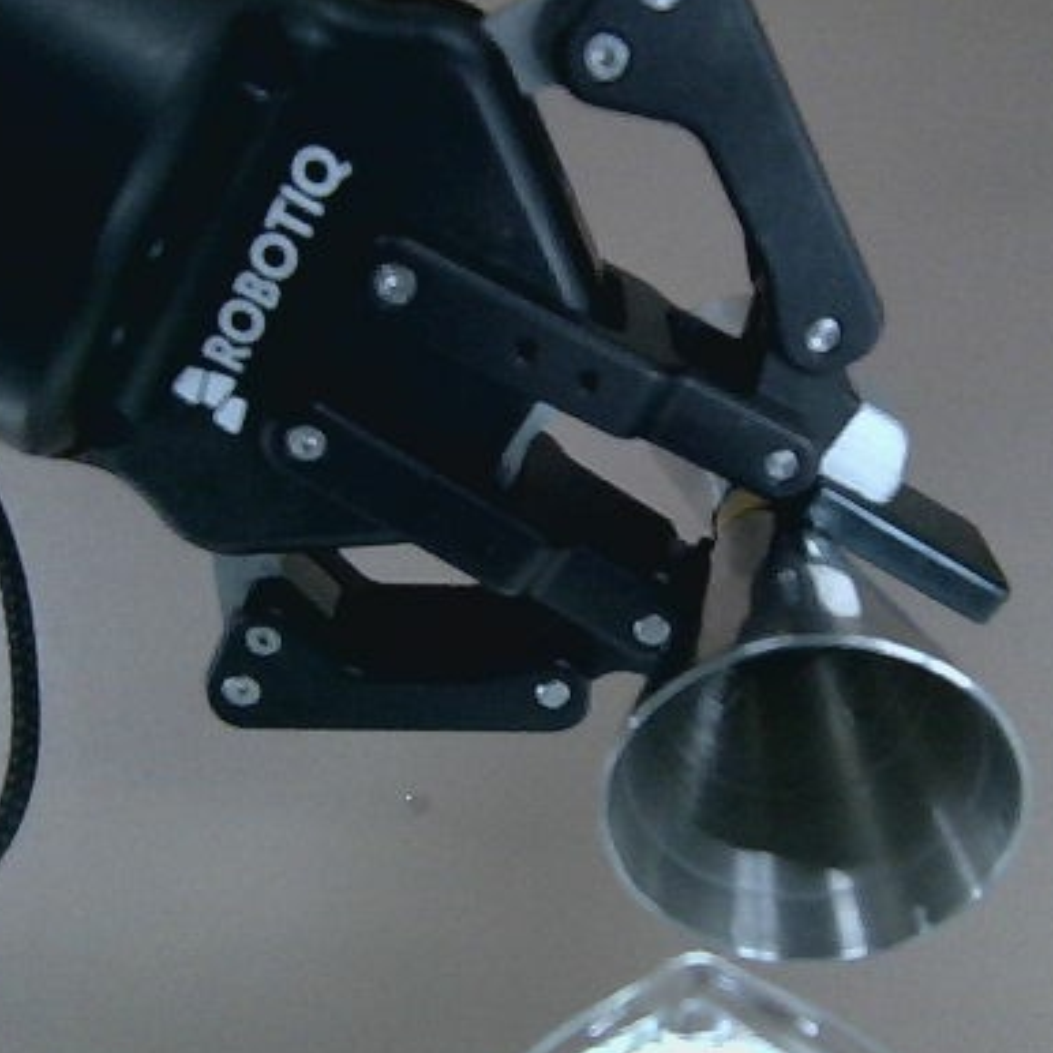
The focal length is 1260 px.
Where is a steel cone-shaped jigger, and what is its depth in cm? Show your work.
Location: (817, 792)
Opposite edges: (737, 954), (902, 615)
Apparent span = √((902 - 737)² + (954 - 615)²) = 377 px
Actual span ≈ 4.5 cm
Depth = focal length · actual span / apparent span = 1260 · 4.5 / 377 = 15.0 cm
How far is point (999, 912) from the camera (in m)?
0.449
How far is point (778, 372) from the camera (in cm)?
16.9
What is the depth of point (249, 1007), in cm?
49.8
